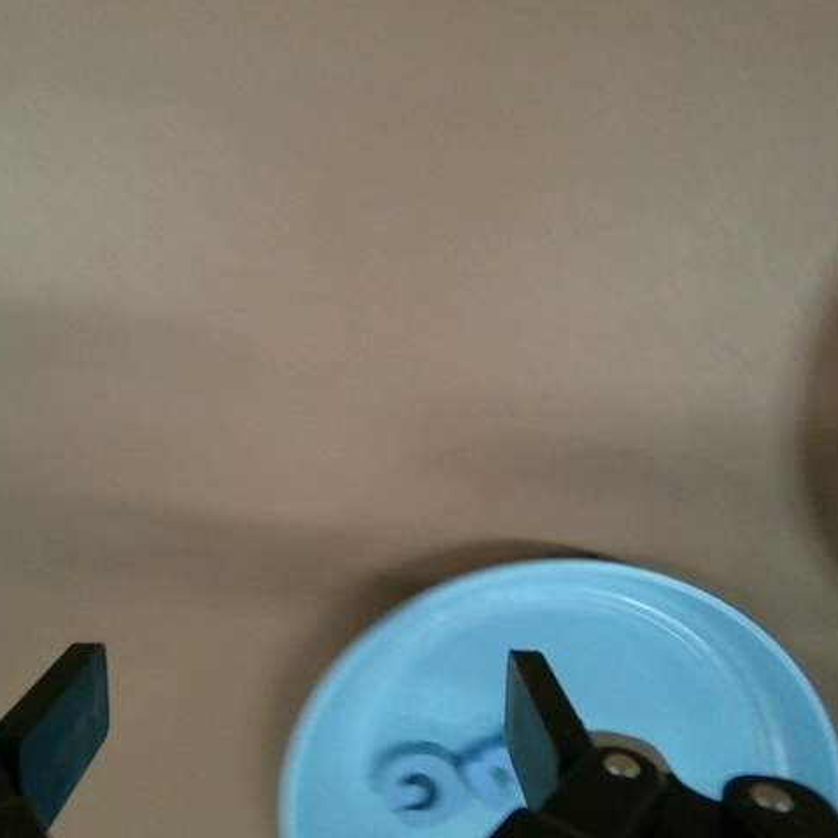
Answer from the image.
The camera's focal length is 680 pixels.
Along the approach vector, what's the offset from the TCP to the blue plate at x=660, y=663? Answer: Looks like 3.3 in.
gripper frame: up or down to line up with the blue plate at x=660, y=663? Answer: It's down in the gripper's frame.
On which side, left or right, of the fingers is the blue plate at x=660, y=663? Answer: Right!
